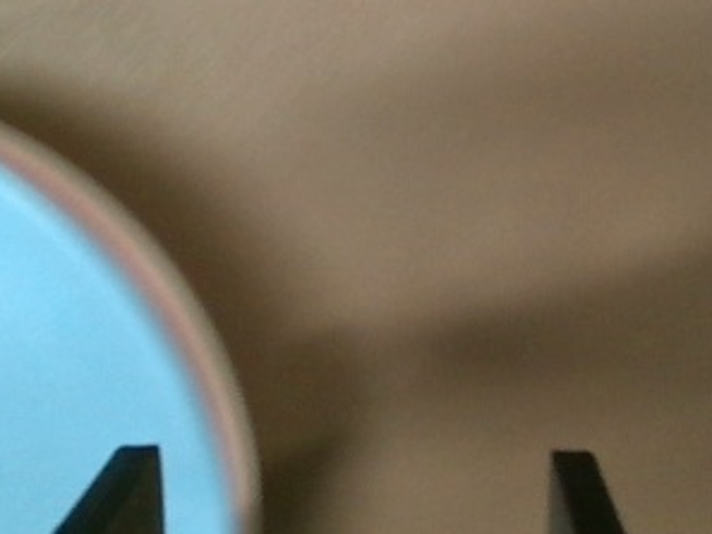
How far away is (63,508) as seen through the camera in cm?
25.0

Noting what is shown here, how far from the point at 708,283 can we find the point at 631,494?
5.8cm

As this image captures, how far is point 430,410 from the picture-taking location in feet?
0.796

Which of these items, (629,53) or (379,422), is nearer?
(629,53)

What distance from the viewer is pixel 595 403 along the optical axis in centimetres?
23.6

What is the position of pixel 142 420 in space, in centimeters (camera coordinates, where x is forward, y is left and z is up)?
(23.9, 5.2, -3.7)

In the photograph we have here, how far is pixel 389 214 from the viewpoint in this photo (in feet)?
0.759

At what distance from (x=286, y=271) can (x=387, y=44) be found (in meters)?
0.063

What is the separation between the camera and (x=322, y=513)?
254 millimetres

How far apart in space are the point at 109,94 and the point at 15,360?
0.230 ft

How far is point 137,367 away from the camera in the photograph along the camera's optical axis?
0.235 metres

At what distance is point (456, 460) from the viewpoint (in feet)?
0.804

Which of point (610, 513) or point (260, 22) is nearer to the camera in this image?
point (610, 513)

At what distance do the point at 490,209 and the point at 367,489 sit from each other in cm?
8.1

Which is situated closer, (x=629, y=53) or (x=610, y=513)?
(x=610, y=513)

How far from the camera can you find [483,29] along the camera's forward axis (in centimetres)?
21.6

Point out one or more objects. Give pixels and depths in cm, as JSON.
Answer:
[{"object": "pink plate", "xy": [226, 405], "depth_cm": 23.0}]

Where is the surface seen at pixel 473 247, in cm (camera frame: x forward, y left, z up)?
(23.0, -2.9, 0.5)
